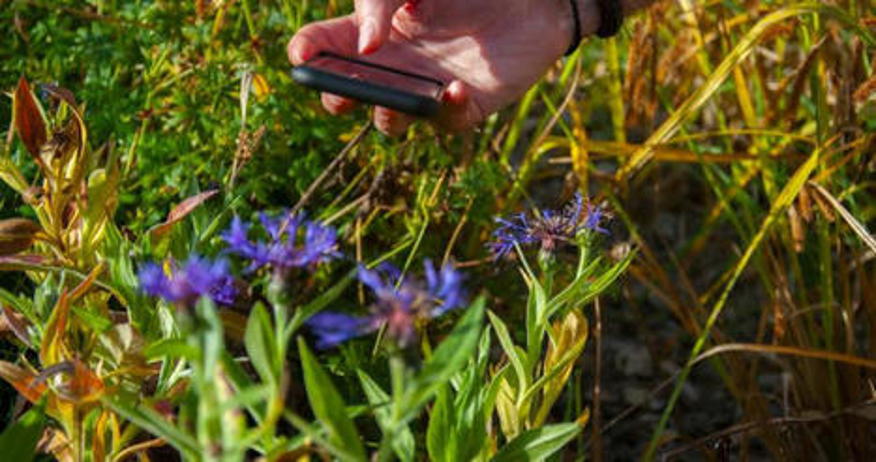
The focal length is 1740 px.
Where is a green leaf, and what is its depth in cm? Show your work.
Pixel: (445, 359)
Edges: (402, 421), (483, 297)
Size in the image = √((483 − 402)² + (421 − 297)²) = 148 px
Real size ≈ 7.7 cm
Depth = focal length × real size / size in the image = 1740 × 7.7 / 148 = 90.5 cm
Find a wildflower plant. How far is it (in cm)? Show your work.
Pixel: (548, 312)
Edges: (524, 438), (576, 194)
Size in the image = √((576 − 524)² + (438 − 194)²) = 249 px
Real size ≈ 16.4 cm
Depth = focal length × real size / size in the image = 1740 × 16.4 / 249 = 114.6 cm
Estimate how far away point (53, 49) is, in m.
1.500
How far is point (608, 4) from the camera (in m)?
1.502
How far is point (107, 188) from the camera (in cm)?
116.8
